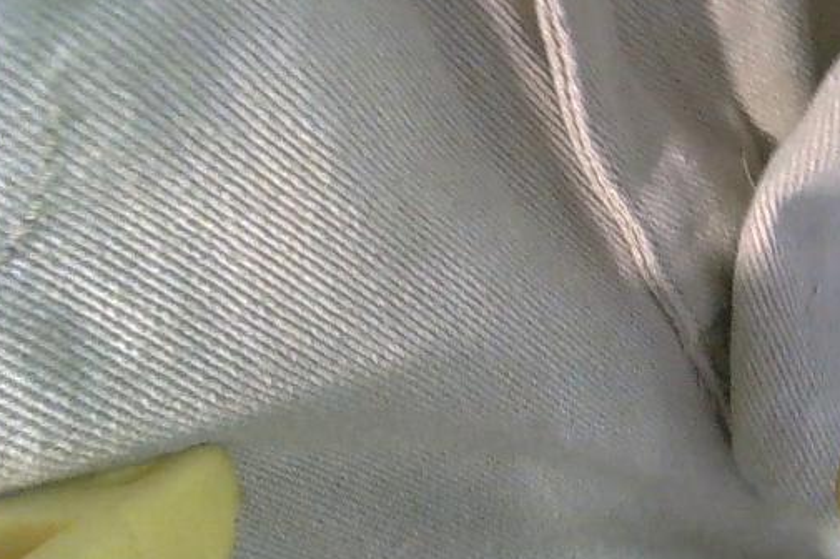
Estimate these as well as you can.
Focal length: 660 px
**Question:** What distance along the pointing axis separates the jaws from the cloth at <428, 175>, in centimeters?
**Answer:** Something like 2.5 cm.

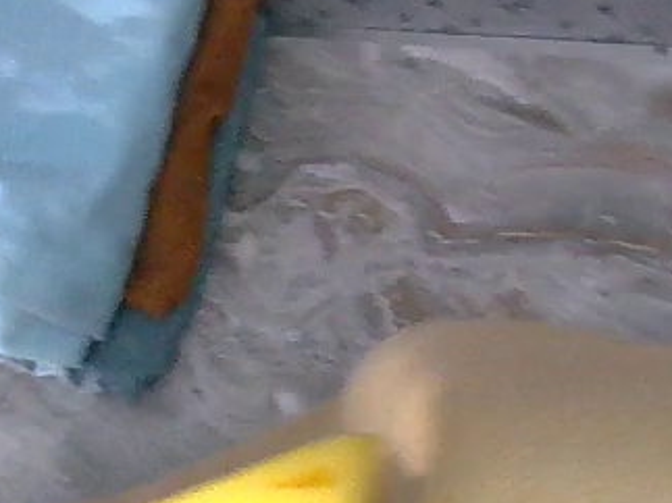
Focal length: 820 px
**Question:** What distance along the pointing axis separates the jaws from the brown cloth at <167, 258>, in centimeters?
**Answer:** Something like 34.1 cm.

